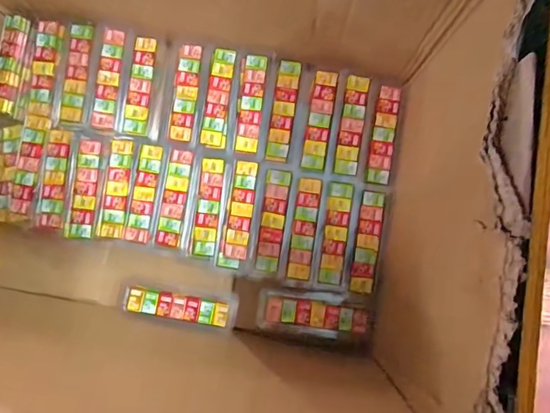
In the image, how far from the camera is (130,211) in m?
0.543

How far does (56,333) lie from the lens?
1.572 feet

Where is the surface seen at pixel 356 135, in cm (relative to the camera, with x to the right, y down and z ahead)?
(9.9, -8.6, 53.7)

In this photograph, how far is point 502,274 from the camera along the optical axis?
270 mm

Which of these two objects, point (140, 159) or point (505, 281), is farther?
point (140, 159)

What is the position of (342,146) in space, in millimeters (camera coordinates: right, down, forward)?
(81, -72, 533)

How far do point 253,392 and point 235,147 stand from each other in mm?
290

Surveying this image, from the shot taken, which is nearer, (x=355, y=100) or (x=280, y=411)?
(x=280, y=411)

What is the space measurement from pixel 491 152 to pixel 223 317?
360mm

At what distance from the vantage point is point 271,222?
0.531 metres

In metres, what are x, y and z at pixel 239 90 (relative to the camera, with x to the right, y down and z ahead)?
(-0.044, -0.145, 0.555)

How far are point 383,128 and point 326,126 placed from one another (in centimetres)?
7.0

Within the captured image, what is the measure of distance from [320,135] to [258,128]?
77 millimetres

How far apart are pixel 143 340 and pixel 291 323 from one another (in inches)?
6.67

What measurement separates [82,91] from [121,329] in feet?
0.972

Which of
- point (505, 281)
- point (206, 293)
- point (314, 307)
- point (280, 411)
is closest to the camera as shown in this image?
point (505, 281)

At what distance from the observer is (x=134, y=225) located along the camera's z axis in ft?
1.782

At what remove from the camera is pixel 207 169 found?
1.795ft

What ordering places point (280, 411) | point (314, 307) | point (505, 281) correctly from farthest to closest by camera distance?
point (314, 307) → point (280, 411) → point (505, 281)

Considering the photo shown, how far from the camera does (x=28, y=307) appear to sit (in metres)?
0.532

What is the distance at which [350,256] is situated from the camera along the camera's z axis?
1.736 feet

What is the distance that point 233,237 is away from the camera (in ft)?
1.772
